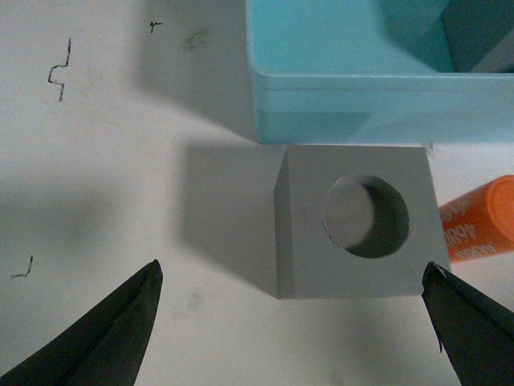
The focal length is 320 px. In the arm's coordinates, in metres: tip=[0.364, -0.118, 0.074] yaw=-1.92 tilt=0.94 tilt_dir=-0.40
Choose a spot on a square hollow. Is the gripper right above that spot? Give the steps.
Square hollow: at (359, 229)
Where the gripper would land: (250, 306)
Offset right in the picture ≈ 0.057 m
Offset up in the picture ≈ 0.038 m
Picture right, in the arm's axes = (cos(yaw), sin(yaw)) = (cos(-1.92), sin(-1.92)) = (-0.342, -0.940)
Picture up, in the arm's axes = (-sin(yaw), cos(yaw)) = (0.940, -0.342)
Move = offset right × picture right + offset up × picture up = 0.057 × (-0.342, -0.940) + 0.038 × (0.940, -0.342) = (0.016, -0.067) m
Goal = tip + move = (0.364, -0.118) + (0.016, -0.067) = (0.380, -0.185) m
Distance to move = √(0.016² + (-0.067)²) = 0.069 m
Lined up (within 0.02 m)? 0.069 ≥ 0.02, so no
